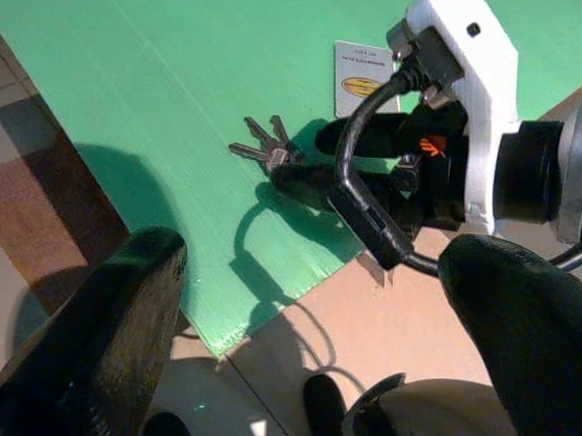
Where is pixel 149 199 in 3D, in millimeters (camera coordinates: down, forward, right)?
(-10, 243, -82)

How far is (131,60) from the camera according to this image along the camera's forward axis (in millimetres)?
279

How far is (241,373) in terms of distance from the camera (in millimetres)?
707

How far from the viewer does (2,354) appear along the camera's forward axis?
63.8cm

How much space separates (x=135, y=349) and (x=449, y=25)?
141 mm

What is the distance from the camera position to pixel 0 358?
0.636 meters

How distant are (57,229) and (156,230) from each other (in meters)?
0.735

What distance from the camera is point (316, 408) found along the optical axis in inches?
27.54

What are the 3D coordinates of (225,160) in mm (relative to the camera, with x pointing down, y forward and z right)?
(-36, 265, -41)

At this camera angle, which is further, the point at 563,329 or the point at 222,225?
the point at 222,225

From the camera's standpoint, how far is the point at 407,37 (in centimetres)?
15.5

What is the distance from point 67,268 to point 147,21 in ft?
1.795

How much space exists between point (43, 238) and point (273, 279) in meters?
0.633

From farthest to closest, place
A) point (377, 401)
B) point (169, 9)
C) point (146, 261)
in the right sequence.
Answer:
point (377, 401)
point (169, 9)
point (146, 261)

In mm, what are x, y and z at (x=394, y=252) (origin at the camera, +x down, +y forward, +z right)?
(11, 136, 33)

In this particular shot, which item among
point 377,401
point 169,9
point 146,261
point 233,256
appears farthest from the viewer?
point 377,401

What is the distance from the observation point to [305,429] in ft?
2.287

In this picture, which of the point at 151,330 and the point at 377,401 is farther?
the point at 377,401

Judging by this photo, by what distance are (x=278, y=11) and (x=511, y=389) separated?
327 mm

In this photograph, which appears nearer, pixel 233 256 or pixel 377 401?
pixel 233 256

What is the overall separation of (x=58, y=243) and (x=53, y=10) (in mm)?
535

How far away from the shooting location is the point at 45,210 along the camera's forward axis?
0.737m

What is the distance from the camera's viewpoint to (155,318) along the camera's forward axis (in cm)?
8.2
